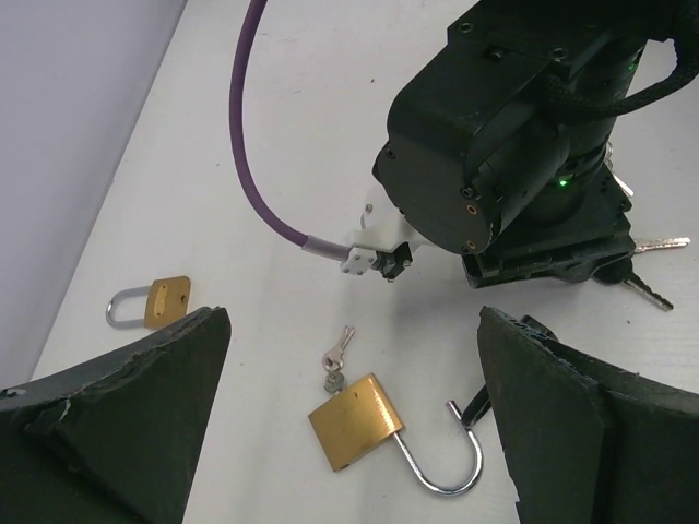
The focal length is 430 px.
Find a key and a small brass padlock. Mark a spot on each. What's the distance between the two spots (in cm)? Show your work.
Key: pixel (617, 272), depth ~ 31.4 cm
Small brass padlock: pixel (357, 419), depth ~ 34.0 cm
Gap in the image plane ~ 22.5 cm
Depth gap = 34.0 - 31.4 = 2.6 cm
Straight-line distance = sqrt(gap in the image plane**2 + depth gap**2) = sqrt(22.5**2 + 2.6**2) = 22.6 cm
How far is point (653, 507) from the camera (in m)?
0.064
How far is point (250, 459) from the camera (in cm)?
37.8
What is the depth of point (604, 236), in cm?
25.0
